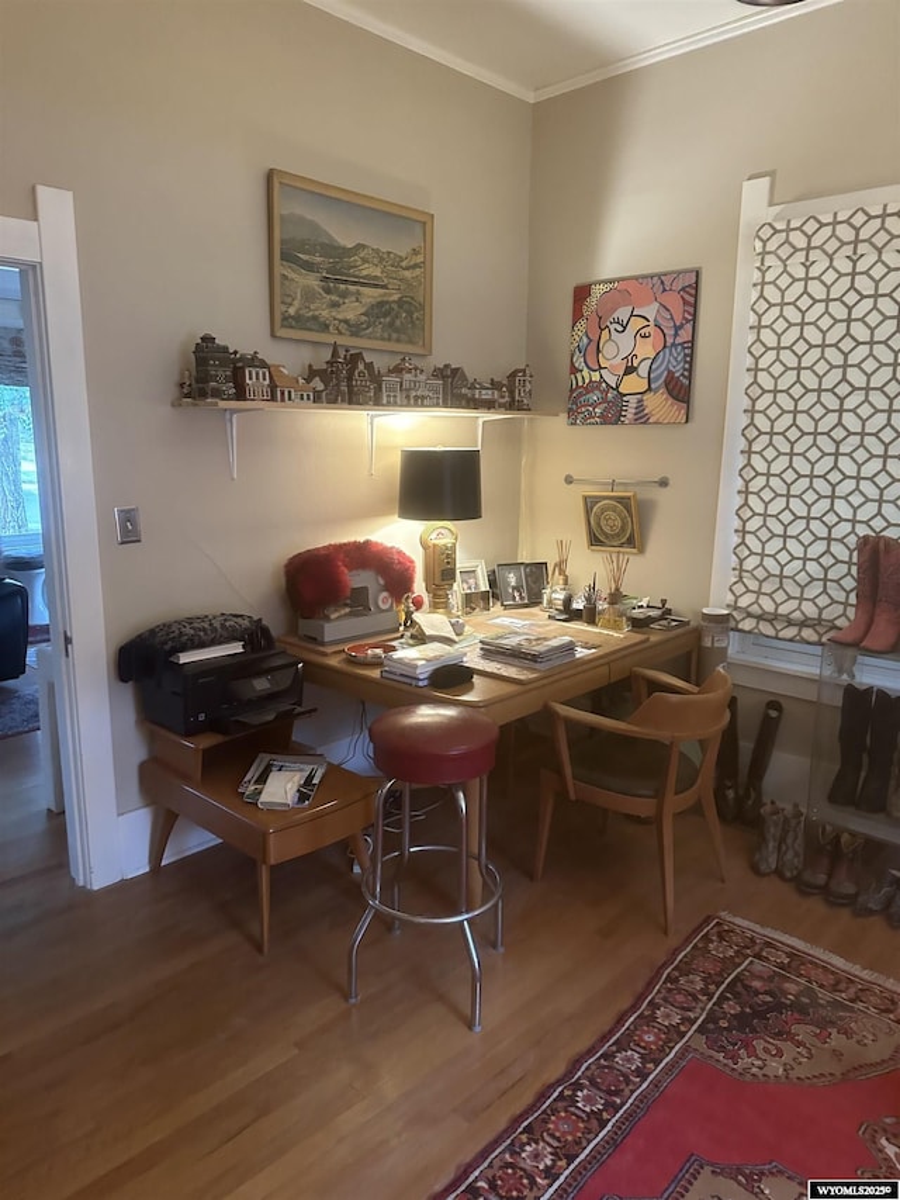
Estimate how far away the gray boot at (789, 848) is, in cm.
276.0
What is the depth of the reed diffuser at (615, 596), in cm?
317.6
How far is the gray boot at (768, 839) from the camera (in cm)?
278.3
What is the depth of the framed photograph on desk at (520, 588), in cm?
355.1
